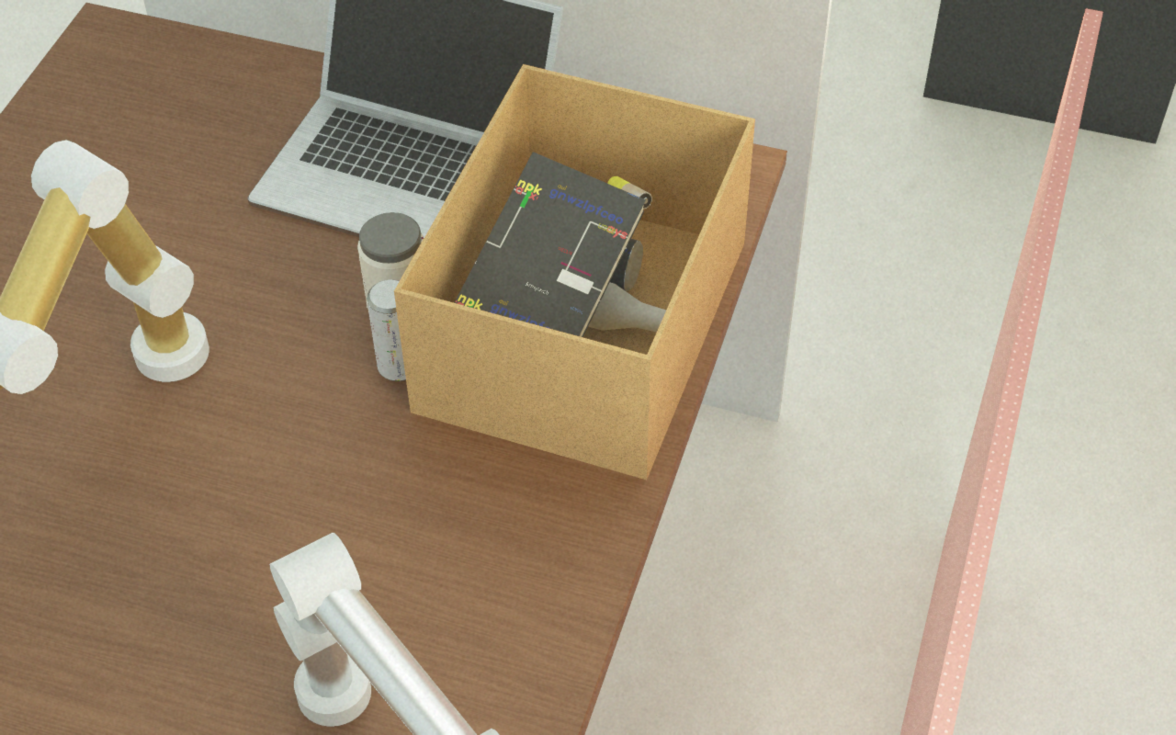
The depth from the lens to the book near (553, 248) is 2.09 metres.
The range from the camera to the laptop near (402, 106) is 2.44 metres.
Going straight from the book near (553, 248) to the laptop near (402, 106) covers 0.47 metres.
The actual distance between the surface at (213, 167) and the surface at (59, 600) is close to 0.69 metres.
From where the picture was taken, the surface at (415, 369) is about 2.06 metres away.
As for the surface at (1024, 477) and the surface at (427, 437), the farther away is the surface at (1024, 477).
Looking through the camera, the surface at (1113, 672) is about 2.81 metres away.
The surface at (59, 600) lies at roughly 1.97 metres from the camera.
